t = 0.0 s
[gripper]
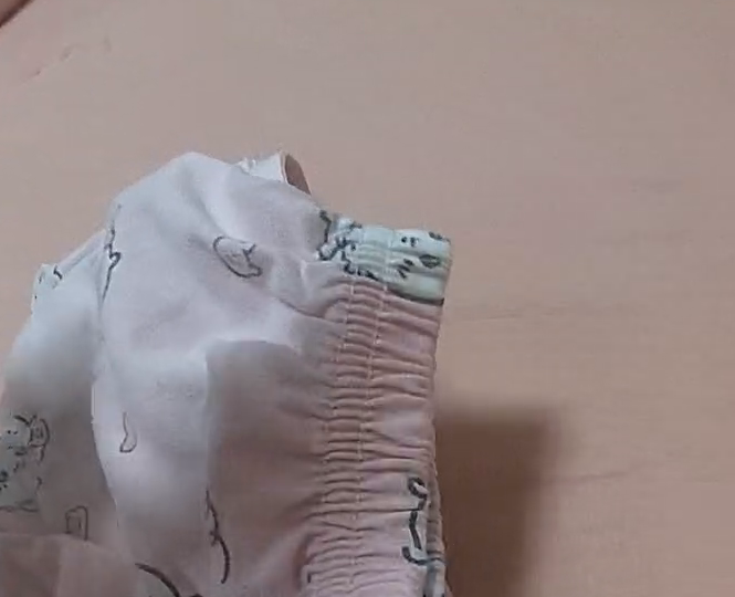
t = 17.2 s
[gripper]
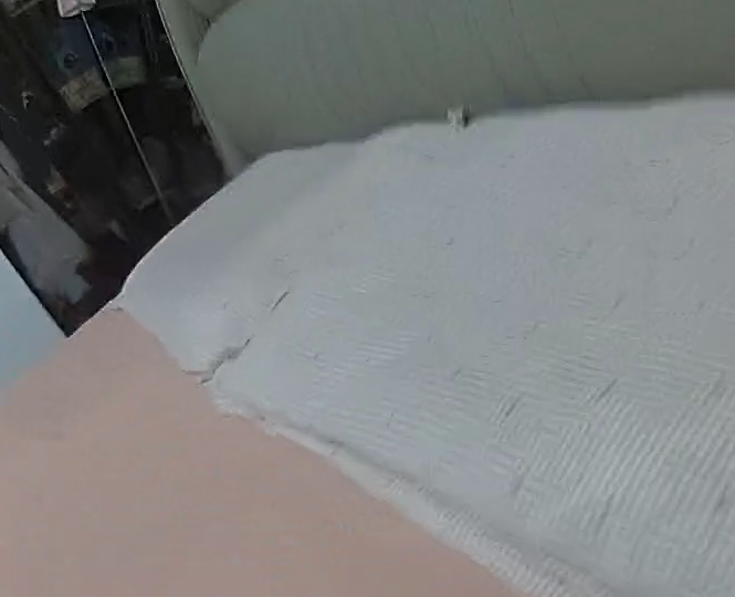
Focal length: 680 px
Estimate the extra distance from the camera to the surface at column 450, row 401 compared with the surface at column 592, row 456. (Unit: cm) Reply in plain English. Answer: The distance from the camera to the surface at column 450, row 401 exceeds that to the surface at column 592, row 456 by 10.1 cm.
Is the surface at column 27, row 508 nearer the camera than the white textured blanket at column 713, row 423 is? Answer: No
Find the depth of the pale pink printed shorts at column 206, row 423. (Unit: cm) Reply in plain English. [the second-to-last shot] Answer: The pale pink printed shorts at column 206, row 423 lie at roughly 12.0 cm from the camera.
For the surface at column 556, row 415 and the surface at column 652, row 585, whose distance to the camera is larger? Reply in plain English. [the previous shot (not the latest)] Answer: When the surface at column 556, row 415 and the surface at column 652, row 585 are compared by camera distance, the farther is the surface at column 556, row 415.
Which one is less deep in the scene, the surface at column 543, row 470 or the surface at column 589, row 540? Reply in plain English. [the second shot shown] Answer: Between the surface at column 543, row 470 and the surface at column 589, row 540, the one more in the foreground is the surface at column 589, row 540.
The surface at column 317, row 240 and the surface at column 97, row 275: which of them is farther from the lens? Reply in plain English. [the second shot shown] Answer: When the surface at column 317, row 240 and the surface at column 97, row 275 are compared by camera distance, the farther is the surface at column 97, row 275.
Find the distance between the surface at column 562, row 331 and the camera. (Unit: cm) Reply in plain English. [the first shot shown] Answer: The camera's distance to the surface at column 562, row 331 comes out to 23.2 cm.
